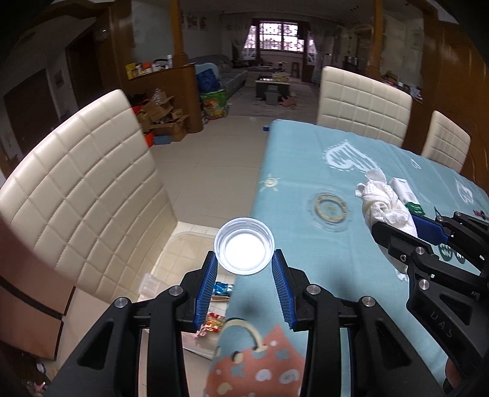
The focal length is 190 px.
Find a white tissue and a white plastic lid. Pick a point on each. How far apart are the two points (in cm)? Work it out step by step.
White tissue: at (381, 203), depth ~ 11.2 cm
White plastic lid: at (243, 243), depth ~ 12.7 cm
Gap across the image ~ 10.5 cm
Depth gap = 12.7 - 11.2 = 1.5 cm
Distance = sqrt(gap across the image**2 + depth gap**2) = sqrt(10.5**2 + 1.5**2) = 10.6 cm
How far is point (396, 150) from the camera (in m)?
0.451
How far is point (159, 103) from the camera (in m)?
1.629
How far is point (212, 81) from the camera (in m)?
2.124
